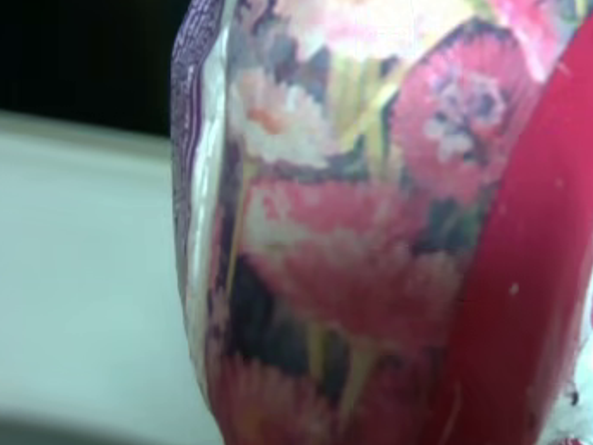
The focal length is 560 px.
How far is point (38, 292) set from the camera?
20.62 inches

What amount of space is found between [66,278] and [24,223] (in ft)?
0.191

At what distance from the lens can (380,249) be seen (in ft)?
0.205

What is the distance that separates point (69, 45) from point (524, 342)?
1.590 feet

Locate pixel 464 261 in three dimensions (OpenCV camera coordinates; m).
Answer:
(0.019, 0.004, 0.061)

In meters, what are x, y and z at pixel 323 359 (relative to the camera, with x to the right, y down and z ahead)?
(0.003, 0.016, 0.064)

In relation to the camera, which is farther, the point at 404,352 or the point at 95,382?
the point at 95,382

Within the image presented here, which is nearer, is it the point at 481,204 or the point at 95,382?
the point at 481,204

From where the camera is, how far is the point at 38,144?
0.485 meters

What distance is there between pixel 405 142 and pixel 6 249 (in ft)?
1.713

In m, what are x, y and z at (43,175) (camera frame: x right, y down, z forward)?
(-0.209, -0.040, 0.492)

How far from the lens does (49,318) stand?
53.2cm

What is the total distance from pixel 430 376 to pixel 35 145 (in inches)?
19.19

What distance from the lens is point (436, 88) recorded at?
62mm

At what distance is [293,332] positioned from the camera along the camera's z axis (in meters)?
0.064

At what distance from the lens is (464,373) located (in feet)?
0.200

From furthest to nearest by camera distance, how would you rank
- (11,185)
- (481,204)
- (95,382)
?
(95,382)
(11,185)
(481,204)

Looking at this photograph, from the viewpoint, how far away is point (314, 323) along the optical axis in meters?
0.064

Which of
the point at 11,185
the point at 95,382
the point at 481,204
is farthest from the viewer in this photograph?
the point at 95,382

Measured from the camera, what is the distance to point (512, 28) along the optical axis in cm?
6.3

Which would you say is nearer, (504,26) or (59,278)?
(504,26)

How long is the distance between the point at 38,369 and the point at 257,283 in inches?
21.82

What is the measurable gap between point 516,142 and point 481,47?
0.038ft
